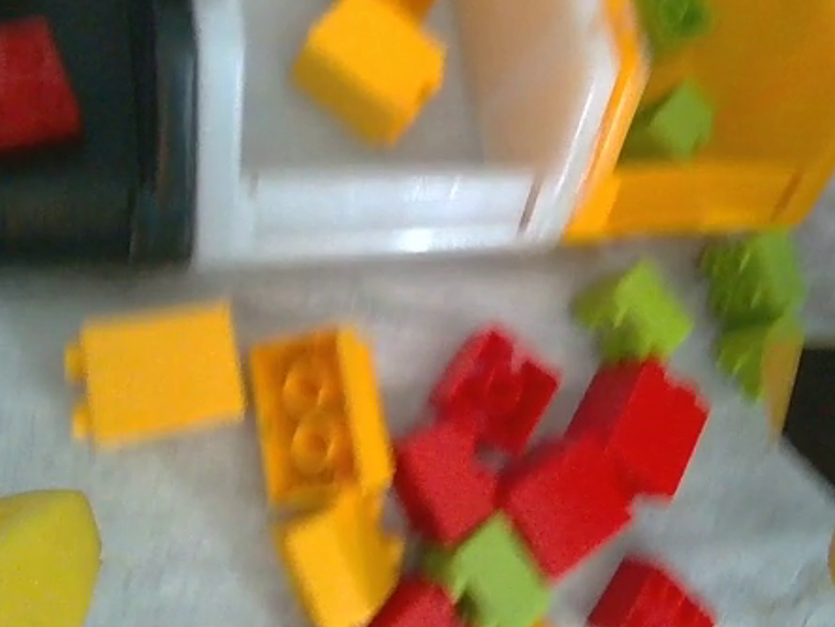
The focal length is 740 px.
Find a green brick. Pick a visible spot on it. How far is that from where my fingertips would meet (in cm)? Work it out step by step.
Where the fingertips would meet: pixel (463, 533), depth ≈ 9.3 cm
Green brick: pixel (488, 573), depth ≈ 21.8 cm
Ahead = object depth − fingertip depth = 21.8 − 9.3 = 12.5 cm
Right of the fingertips ≈ 0.9 cm
Down from the fingertips ≈ 5.9 cm
Total distance = √(ahead² + right² + down²) = √(12.5² + 0.9² + 5.9²) = 13.9 cm
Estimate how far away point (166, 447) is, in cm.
22.1
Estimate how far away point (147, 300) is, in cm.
22.9
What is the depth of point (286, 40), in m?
0.265
